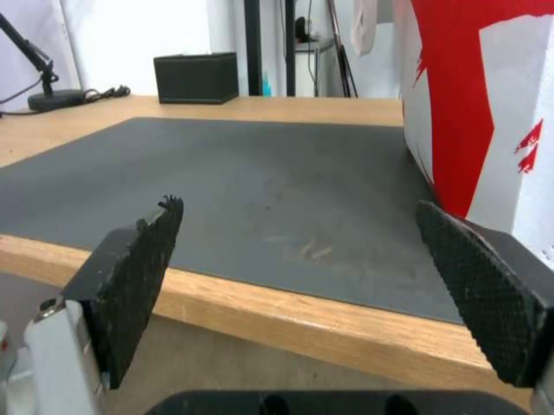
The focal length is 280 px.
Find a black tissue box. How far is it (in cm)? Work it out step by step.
Location: (187, 78)
Opposite edges: (156, 81), (237, 77)
Size in pixels = sqrt((237 - 156)**2 + (81 - 77)**2) = 81 px
Actual size ~ 23.1 cm
Distance from the camera = focal length * actual size / size in pixels = 280 * 23.1 / 81 = 79.9 cm
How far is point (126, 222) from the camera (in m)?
0.303
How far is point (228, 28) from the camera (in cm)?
96.7
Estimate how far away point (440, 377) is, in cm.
19.3
